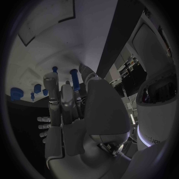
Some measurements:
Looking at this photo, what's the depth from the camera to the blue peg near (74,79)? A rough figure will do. 116 mm
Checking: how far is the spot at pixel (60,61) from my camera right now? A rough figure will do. 87 mm
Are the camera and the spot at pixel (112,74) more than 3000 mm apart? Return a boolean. False
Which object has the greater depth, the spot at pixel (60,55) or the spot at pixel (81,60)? The spot at pixel (81,60)
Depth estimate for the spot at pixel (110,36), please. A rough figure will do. 79 mm
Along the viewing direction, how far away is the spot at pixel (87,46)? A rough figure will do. 90 mm
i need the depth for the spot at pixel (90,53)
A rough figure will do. 108 mm
